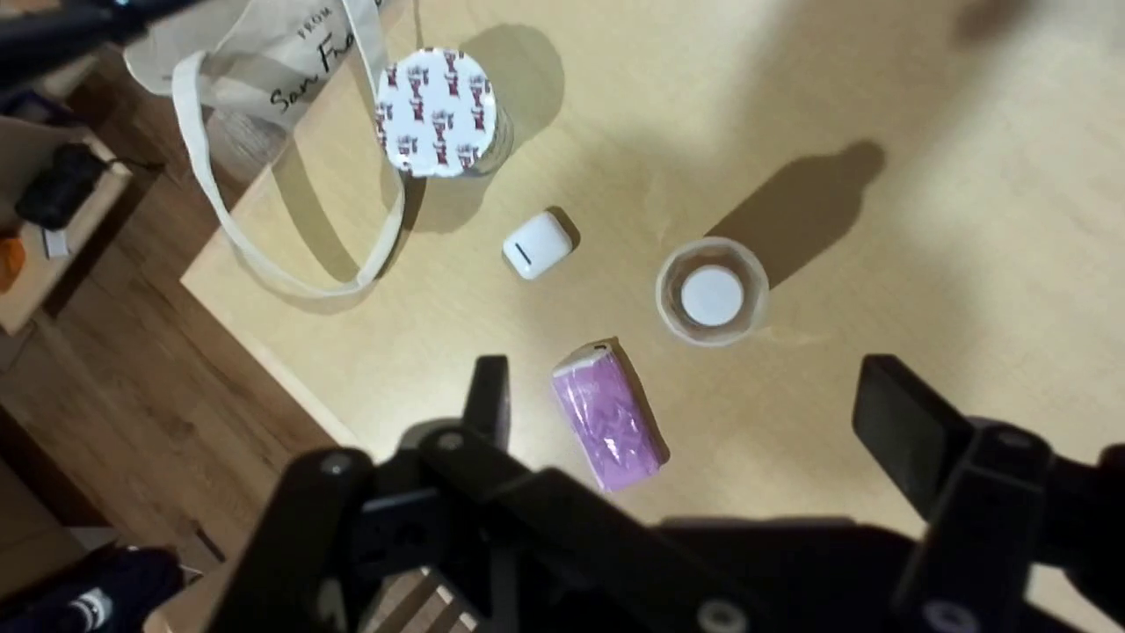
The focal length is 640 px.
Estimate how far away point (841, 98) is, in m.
0.50
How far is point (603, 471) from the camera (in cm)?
54.5
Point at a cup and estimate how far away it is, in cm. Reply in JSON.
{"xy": [437, 112], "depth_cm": 48.3}
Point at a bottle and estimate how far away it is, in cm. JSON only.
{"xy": [712, 295], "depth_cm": 33.2}
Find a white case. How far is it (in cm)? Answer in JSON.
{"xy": [538, 245], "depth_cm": 53.9}
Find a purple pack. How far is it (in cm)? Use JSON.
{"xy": [607, 419], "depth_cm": 53.7}
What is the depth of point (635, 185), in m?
0.54
